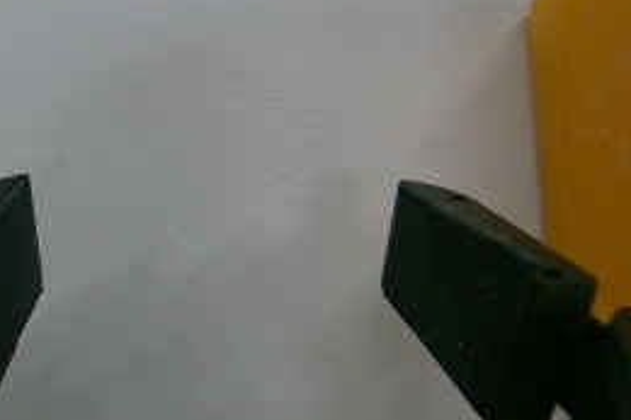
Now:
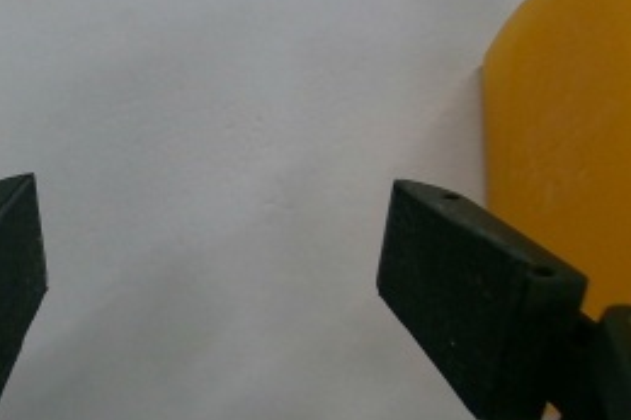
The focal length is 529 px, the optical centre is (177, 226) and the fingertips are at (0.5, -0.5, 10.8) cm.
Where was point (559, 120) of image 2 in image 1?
[627, 64]
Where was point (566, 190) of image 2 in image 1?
out of view
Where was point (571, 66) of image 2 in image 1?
out of view
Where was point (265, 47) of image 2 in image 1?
[277, 10]
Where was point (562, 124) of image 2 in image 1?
out of view
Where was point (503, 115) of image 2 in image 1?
[555, 68]
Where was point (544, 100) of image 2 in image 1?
[607, 44]
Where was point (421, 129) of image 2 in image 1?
[458, 91]
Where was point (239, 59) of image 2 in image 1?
[248, 25]
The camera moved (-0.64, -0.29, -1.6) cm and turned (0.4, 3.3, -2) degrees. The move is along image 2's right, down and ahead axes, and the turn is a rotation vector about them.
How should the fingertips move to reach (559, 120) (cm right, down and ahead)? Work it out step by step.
Match in image 1: (627, 64)
Lens distortion: small
Corrected for the turn = (627, 64) rotated by (-0.4, -3.3, 2) degrees = (581, 90)
Parallax in y = 90 - 120 = -30 px
Pixels from centre = 90 - 226 = -136 px
Depth = (focal length · move down - pixels from centre · move ahead) / parallax = (529 · (-0.29) - (-136) · (-1.6)) / (-30) = (-153.41 - 217.6) / (-30) = -371.01 / (-30) = 12.4 cm
Right of the camera = (x - centre x) · depth / focal length = (559 - 177) · 12.4 / 529 = 9.0 cm
Down from the camera = (y - centre y) · depth / focal length = (120 - 226) · 12.4 / 529 = -2.5 cm
Offset = (right, down, depth) - fingertips = (9.0, -2.5, 12.4) - (0.5, -0.5, 10.8) = (8.5, -2.0, 1.6) cm
Is that point where the fingertips would close? no
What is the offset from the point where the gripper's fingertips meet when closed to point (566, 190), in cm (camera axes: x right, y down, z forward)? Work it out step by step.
Match in image 1: out of view, so can't triangulate
Depth ≈ 11.7 cm
Right of the camera = (x - centre x) · depth / focal length = (566 - 177) · 11.7 / 529 = 8.6 cm
Down from the camera = (y - centre y) · depth / focal length = (190 - 226) · 11.7 / 529 = -0.8 cm
Offset = (right, down, depth) - fingertips = (8.6, -0.8, 11.7) - (0.5, -0.5, 10.8) = (8.1, -0.3, 0.9) cm
Is that point where the fingertips would close? no
